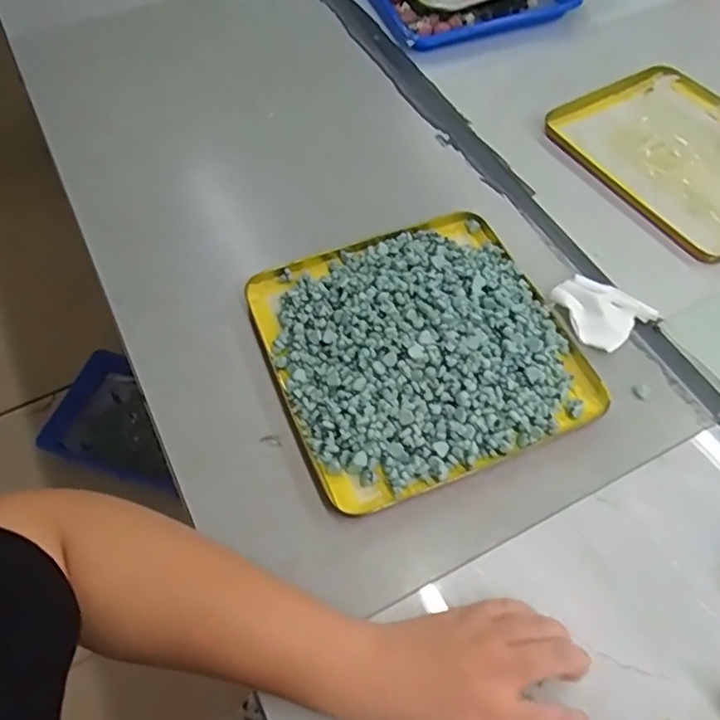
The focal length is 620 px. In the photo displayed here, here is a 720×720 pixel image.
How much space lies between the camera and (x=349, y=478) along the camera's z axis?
46.2 cm

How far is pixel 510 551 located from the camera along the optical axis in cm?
43.9

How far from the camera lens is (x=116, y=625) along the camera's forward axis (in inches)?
13.63

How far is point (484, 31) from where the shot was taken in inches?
30.76

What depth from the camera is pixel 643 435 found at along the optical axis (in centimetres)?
48.5

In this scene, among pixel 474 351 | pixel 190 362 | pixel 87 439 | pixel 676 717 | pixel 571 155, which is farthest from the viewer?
pixel 87 439

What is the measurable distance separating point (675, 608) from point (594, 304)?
25.5 cm

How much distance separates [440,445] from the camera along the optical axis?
0.47m

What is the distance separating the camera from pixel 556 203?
24.96 inches

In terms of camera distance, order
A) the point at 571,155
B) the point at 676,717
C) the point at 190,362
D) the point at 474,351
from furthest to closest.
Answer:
the point at 571,155 → the point at 190,362 → the point at 474,351 → the point at 676,717

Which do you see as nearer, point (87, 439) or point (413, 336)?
point (413, 336)

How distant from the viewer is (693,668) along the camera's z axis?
39.4 cm

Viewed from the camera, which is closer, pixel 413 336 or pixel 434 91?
pixel 413 336

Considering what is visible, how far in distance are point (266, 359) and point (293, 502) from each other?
0.429ft

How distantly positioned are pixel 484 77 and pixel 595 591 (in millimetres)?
588

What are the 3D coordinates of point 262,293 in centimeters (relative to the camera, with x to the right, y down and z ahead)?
(-8.8, -6.1, 56.0)

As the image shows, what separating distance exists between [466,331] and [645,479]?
0.579 ft

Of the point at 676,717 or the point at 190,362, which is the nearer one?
the point at 676,717

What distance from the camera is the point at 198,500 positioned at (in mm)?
469

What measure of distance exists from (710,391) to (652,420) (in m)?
0.07

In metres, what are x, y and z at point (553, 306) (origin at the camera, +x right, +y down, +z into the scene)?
(0.170, -0.047, 0.543)

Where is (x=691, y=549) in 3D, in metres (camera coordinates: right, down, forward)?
(0.235, 0.134, 0.438)

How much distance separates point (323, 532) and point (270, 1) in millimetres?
731
